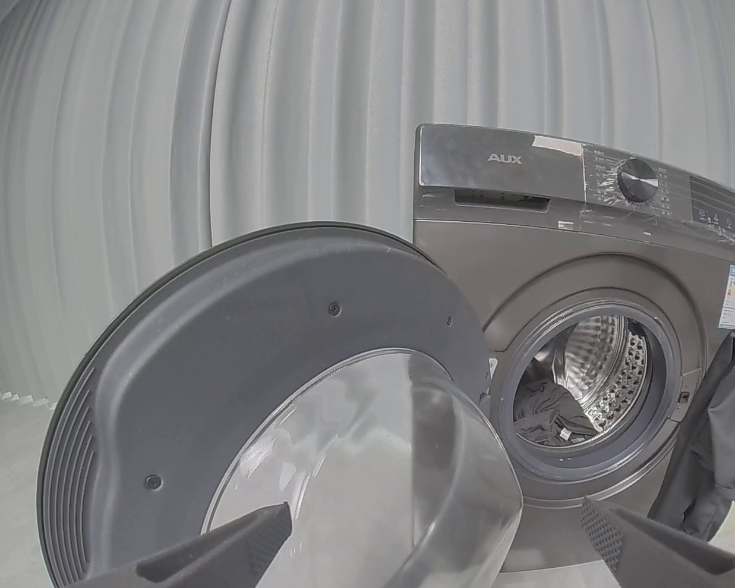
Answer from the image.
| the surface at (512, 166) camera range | 34.6 centimeters. |
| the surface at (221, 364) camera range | 13.9 centimeters. |
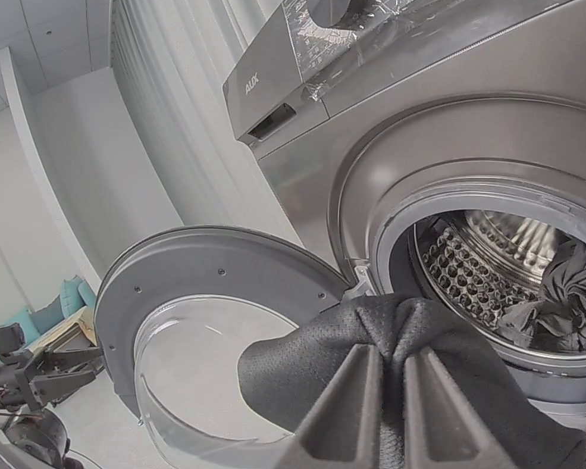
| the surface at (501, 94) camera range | 13.6 centimeters. |
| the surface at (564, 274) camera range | 37.1 centimeters. |
